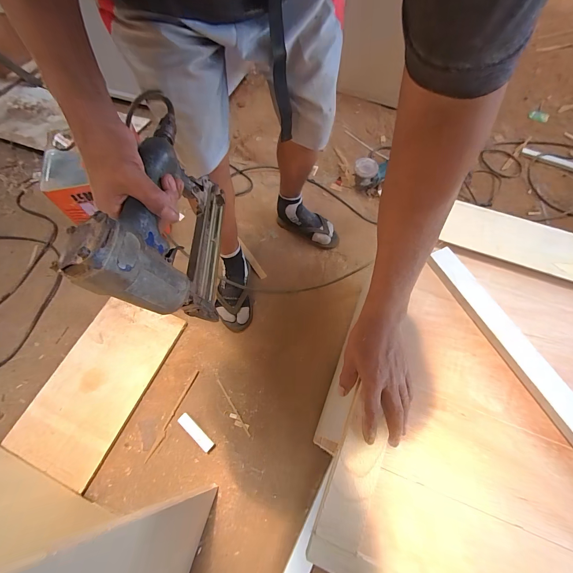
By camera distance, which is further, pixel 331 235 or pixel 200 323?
pixel 331 235

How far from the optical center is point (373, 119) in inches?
50.34

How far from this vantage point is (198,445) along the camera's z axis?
69.0 cm

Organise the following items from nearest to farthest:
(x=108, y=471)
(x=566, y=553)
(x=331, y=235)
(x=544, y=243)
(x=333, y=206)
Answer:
1. (x=566, y=553)
2. (x=544, y=243)
3. (x=108, y=471)
4. (x=331, y=235)
5. (x=333, y=206)

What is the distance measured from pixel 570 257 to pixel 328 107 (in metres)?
0.48

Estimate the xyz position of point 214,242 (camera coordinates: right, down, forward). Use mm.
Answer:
(-96, -58, 386)

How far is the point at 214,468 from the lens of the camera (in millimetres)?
667

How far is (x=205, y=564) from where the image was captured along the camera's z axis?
0.59 metres

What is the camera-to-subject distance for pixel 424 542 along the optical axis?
0.32 meters

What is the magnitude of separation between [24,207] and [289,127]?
3.472 feet

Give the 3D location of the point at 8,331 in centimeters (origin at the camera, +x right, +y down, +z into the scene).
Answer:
(-79.3, 12.9, 80.9)

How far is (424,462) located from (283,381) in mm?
458

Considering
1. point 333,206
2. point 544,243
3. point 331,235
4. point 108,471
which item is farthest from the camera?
point 333,206

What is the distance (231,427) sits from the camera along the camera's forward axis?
2.318 feet

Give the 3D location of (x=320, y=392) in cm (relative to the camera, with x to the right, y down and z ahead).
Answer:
(9.2, 28.7, 75.9)

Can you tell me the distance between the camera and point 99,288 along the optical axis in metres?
0.24

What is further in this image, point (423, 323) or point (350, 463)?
point (423, 323)

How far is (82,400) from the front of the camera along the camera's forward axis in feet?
2.34

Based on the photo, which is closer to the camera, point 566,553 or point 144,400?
point 566,553

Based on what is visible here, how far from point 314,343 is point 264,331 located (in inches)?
5.96

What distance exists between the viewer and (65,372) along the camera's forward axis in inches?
29.31

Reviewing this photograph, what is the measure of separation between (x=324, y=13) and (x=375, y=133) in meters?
0.91

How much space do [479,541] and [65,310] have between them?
104.4cm
